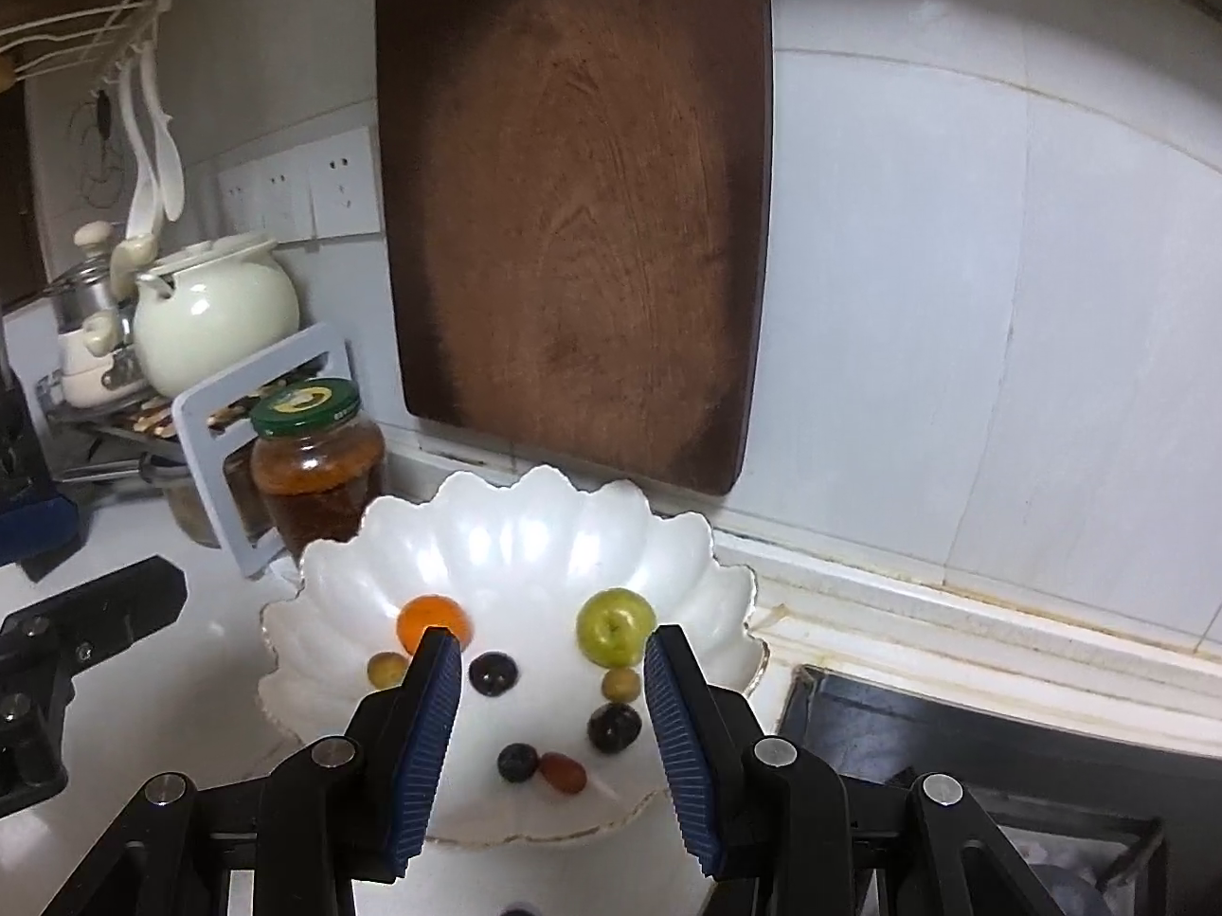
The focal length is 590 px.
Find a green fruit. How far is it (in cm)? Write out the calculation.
Pixel: (615, 627)
Opposite edges: (596, 663), (629, 591)
Size in the image = sqrt((629 - 596)^2 + (663 - 591)^2) = 79 px
Physical size: about 4.7 cm
Distance = focal length * physical size / size in the image = 590 * 4.7 / 79 = 35.1 cm
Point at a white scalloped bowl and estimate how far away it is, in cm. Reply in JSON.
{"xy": [506, 500], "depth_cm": 42.6}
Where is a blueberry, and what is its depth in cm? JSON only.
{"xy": [515, 763], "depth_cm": 27.5}
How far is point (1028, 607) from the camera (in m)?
0.293
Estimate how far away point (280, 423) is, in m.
0.354
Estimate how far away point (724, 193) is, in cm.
26.2
